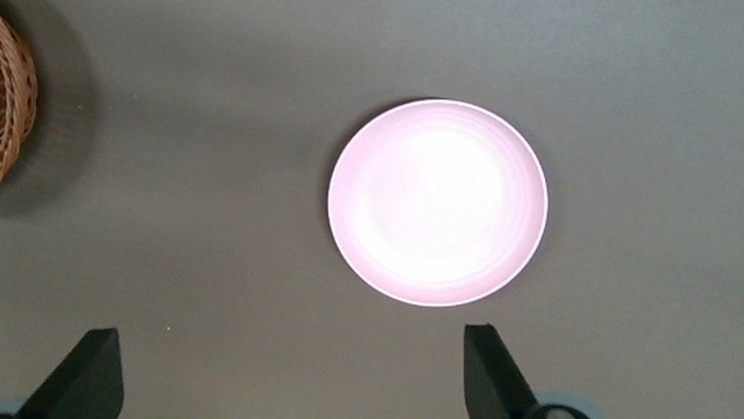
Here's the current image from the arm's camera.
vertical aim offset for the woven wicker basket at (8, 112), gripper frame: Up by 3.2 cm.
claw tip to the pink plate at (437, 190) distance: 39.3 cm.
the woven wicker basket side-to-side offset from the fingertips: Left by 26.5 cm.
